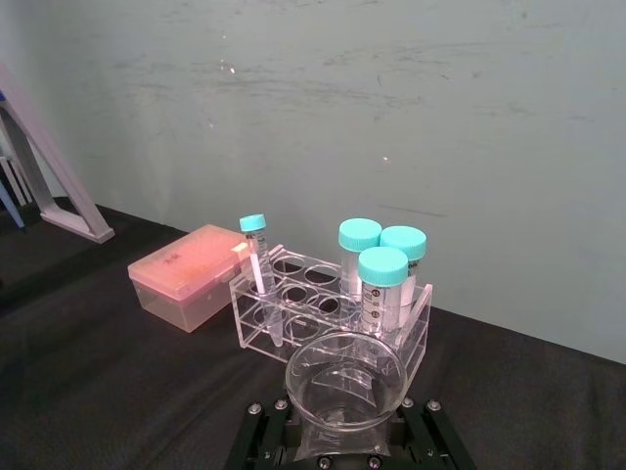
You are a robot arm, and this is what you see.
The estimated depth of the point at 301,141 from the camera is 73 cm.
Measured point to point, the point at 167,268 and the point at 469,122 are 46 cm apart.
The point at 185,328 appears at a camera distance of 38 cm.
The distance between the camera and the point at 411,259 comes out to 27 cm.
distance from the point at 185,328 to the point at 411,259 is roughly 24 cm
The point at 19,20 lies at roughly 102 cm from the camera.
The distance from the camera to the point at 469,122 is 56 cm.
